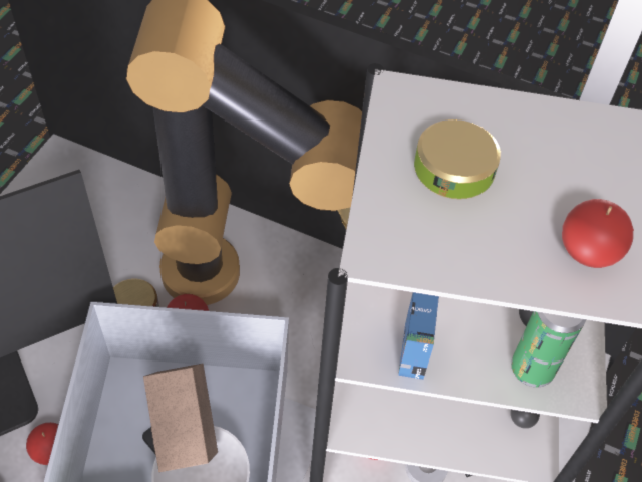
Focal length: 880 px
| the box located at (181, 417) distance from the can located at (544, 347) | 1.7 feet |
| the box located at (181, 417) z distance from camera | 3.9 feet |
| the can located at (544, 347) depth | 3.1 feet |
